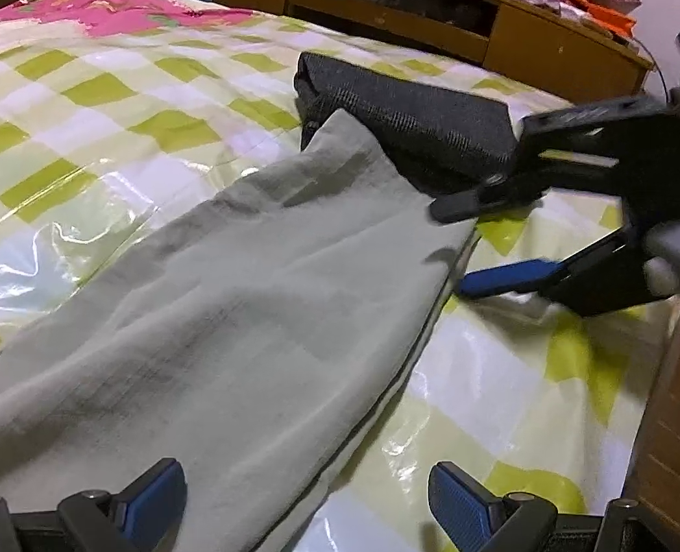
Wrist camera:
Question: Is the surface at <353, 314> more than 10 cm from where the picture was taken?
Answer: Yes

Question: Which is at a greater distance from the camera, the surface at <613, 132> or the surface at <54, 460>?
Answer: The surface at <613, 132>

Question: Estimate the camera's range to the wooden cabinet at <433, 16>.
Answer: 110.8 cm

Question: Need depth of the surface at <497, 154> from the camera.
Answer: 34.0 cm

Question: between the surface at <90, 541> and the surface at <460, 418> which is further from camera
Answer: The surface at <460, 418>

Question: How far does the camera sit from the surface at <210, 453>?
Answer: 15.1 cm

